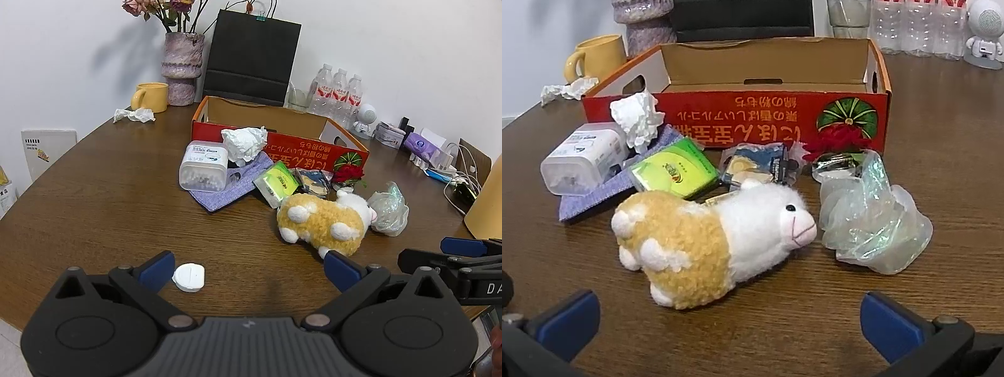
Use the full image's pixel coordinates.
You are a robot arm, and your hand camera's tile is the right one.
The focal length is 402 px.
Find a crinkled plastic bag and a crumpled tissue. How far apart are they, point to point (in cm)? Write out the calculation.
Crinkled plastic bag: at (873, 221), depth ≈ 23.9 cm
Crumpled tissue: at (637, 118), depth ≈ 37.1 cm
Offset across the image ≈ 20.0 cm
Depth offset = 37.1 - 23.9 = 13.2 cm
Total distance = √(offset across the image² + depth offset²) = √(20.0² + 13.2²) = 24.0 cm
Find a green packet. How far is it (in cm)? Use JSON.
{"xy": [674, 172], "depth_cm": 34.8}
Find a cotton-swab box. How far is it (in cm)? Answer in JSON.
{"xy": [582, 161], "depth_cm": 36.0}
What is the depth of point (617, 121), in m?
0.380
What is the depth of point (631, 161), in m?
0.381
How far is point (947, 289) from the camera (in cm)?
24.1
